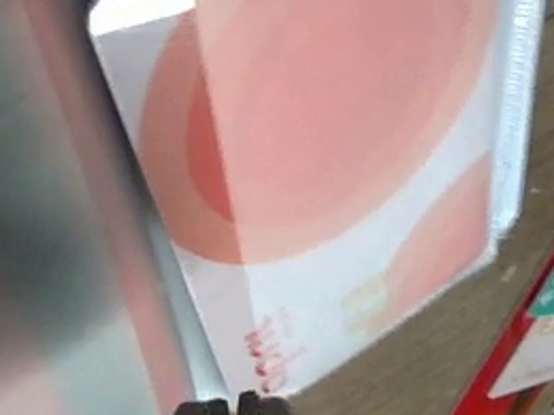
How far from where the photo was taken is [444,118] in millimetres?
122

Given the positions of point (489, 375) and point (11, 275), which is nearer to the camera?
point (11, 275)

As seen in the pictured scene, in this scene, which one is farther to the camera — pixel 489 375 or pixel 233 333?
pixel 489 375

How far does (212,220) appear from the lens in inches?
4.09

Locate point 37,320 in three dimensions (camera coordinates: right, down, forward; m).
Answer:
(-0.028, 0.013, 0.096)

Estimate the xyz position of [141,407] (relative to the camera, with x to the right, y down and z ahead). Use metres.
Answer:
(-0.019, 0.028, 0.120)

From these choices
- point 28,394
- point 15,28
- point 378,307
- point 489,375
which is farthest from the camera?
point 489,375

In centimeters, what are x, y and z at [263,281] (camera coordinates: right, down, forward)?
(-0.2, 1.0, 11.8)

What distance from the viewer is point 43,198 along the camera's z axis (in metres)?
0.087

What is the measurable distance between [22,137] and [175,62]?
0.70 inches

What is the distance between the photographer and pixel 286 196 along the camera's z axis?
0.110 metres

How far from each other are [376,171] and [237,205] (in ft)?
0.078

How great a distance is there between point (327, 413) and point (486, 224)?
0.062 m

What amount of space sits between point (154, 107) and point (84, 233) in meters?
0.017

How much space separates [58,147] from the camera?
84 millimetres

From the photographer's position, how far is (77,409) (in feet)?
0.359

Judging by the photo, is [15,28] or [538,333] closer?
[15,28]

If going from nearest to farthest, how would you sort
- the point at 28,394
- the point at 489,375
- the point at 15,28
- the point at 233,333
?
1. the point at 15,28
2. the point at 28,394
3. the point at 233,333
4. the point at 489,375

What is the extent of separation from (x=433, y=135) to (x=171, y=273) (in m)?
0.044

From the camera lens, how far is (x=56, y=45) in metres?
0.077

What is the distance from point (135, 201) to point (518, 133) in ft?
0.242

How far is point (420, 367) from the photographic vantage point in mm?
205

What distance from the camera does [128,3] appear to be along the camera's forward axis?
3.13 inches
